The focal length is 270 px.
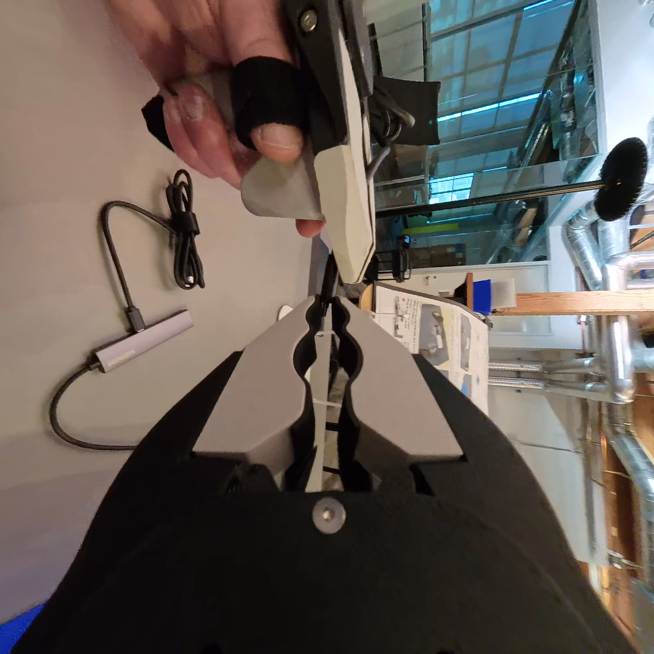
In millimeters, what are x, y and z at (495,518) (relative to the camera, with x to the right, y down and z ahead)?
(33, 37, 53)

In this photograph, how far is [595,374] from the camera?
9.295 feet

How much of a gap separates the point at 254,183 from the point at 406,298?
46.2 cm

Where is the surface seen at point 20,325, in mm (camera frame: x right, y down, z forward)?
(-220, -1, 197)

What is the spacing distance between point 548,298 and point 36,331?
3142 mm

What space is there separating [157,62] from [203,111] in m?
0.034

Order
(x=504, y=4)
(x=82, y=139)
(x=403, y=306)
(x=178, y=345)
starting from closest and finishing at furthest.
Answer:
(x=82, y=139) → (x=178, y=345) → (x=403, y=306) → (x=504, y=4)

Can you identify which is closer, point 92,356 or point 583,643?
point 583,643

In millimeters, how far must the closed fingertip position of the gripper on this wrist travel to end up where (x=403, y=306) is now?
420

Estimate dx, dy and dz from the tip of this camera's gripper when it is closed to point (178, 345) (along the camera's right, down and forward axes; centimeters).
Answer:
(-17.4, 3.7, 16.8)

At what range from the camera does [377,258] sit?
114.36 inches

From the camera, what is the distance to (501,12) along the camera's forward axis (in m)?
3.882

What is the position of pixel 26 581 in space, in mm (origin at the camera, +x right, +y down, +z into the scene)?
(-220, 186, 201)

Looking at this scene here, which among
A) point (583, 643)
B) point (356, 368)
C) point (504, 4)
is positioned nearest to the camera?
point (583, 643)

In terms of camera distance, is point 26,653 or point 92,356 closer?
point 26,653

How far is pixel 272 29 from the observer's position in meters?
0.103

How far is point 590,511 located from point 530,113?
20.831 feet

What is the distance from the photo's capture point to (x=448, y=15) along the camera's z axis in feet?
12.986

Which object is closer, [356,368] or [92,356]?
[356,368]

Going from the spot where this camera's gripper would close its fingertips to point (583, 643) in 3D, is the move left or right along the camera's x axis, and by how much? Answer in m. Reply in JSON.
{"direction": "right", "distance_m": 0.034}

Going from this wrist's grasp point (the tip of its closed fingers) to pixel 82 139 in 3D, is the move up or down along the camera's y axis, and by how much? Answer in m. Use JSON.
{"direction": "up", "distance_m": 0.143}

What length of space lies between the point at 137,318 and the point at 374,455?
0.281 metres

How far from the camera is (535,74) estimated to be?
4483 mm

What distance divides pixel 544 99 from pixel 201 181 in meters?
6.671

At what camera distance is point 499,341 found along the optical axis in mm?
3685

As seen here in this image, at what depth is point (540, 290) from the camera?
3.649 m

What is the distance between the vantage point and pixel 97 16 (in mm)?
241
